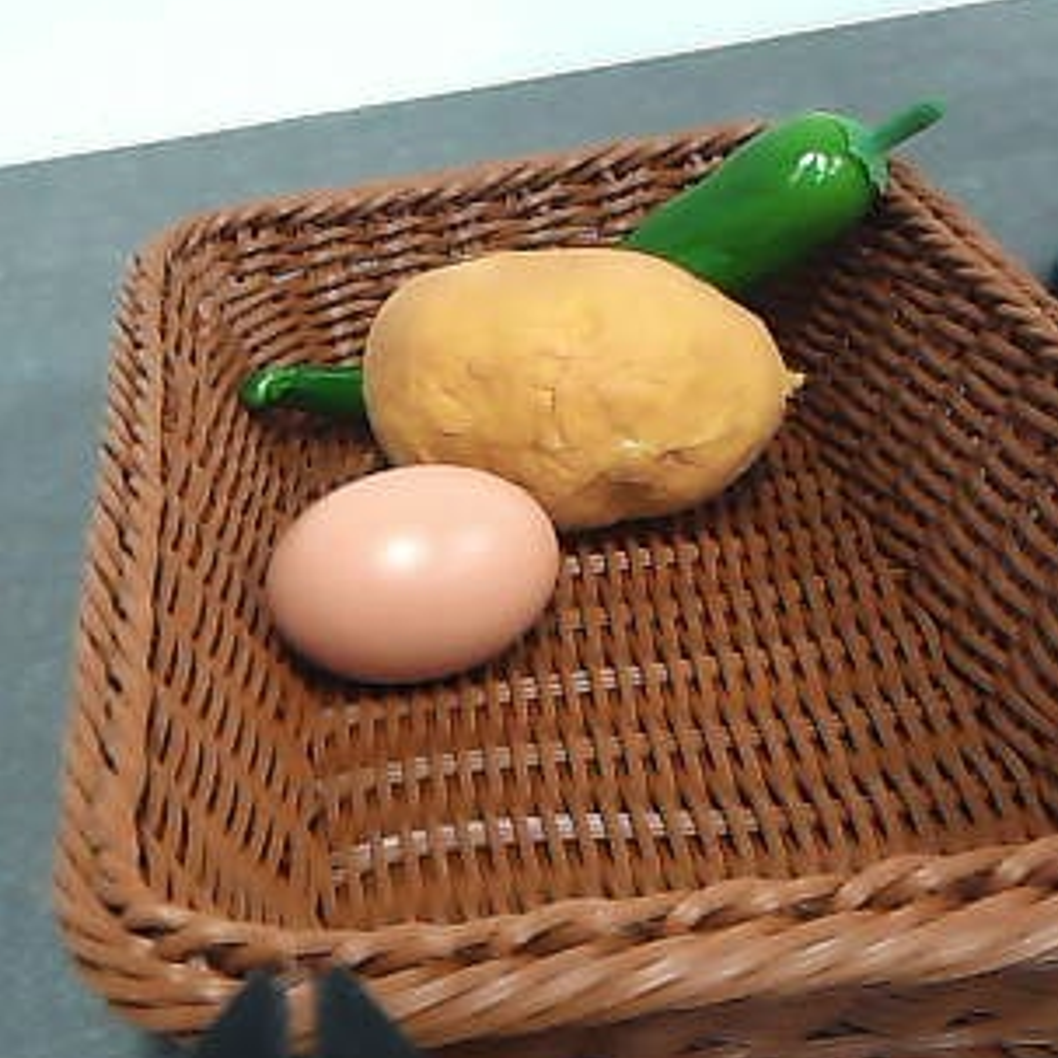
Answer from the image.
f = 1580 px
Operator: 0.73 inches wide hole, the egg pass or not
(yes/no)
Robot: no
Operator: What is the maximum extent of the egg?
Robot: approx. 2.4 inches
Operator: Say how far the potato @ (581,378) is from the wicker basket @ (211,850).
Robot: approx. 5.5 inches
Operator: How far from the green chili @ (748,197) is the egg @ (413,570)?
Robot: approx. 5.7 inches
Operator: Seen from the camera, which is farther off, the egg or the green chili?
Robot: the green chili
